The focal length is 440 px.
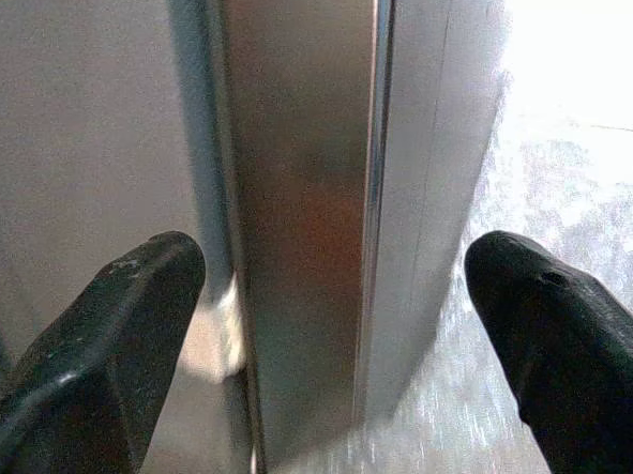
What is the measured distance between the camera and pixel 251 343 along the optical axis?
0.545 ft

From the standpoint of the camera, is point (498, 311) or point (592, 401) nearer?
point (592, 401)

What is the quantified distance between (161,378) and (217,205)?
0.234ft

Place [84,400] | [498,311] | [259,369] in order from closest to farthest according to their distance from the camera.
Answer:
[84,400]
[498,311]
[259,369]

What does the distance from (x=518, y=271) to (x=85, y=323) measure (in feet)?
0.238

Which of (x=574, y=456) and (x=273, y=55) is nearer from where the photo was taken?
(x=574, y=456)

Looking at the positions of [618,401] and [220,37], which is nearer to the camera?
[618,401]

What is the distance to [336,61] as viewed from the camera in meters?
0.103

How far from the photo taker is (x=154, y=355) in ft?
0.242

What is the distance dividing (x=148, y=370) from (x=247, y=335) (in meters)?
0.095

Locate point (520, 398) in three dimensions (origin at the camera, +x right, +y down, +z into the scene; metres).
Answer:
(0.037, 0.029, 0.079)

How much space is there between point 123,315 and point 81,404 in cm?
1.3

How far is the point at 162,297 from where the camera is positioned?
0.251 feet

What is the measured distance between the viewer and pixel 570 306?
67 millimetres

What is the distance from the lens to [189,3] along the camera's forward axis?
0.109 m

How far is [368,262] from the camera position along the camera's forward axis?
129 mm

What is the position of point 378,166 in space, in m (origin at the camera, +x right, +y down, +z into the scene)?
(0.016, -0.018, 0.113)

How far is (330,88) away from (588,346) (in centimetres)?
7.7

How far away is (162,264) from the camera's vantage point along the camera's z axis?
7.8 centimetres

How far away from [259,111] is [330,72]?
0.076ft

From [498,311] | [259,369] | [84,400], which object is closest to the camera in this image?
[84,400]

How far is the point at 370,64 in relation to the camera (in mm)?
101

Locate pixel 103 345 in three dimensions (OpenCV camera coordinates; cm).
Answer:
(-2.9, 1.5, 5.9)
